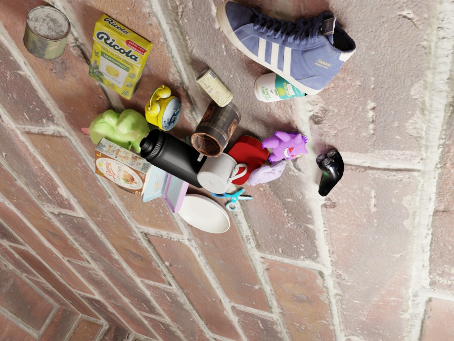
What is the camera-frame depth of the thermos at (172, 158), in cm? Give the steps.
Edges: (142, 139), (200, 169)
True size parallel to the image plane ≈ 16.2 cm
Size in the image = √((200 − 142)² + (169 − 139)²) = 65 px
Focal length ≈ 430 px
Depth = focal length × true size ÷ size in the image = 430 × 16.2 ÷ 65 = 107.2 cm
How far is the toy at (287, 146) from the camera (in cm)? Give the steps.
Edges: (262, 145), (307, 139)
True size parallel to the image plane ≈ 10.1 cm
Size in the image = √((307 − 262)² + (145 − 139)²) = 45 px
Depth = focal length × true size ÷ size in the image = 430 × 10.1 ÷ 45 = 96.5 cm
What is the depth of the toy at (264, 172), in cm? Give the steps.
Edges: (248, 179), (284, 167)
True size parallel to the image plane ≈ 9.0 cm
Size in the image = √((284 − 248)² + (179 − 167)²) = 38 px
Depth = focal length × true size ÷ size in the image = 430 × 9.0 ÷ 38 = 101.8 cm
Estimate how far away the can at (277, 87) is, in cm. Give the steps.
Edges: (258, 99), (303, 91)
True size parallel to the image plane ≈ 8.7 cm
Size in the image = √((303 − 258)² + (99 − 91)²) = 46 px
Depth = focal length × true size ÷ size in the image = 430 × 8.7 ÷ 46 = 81.3 cm
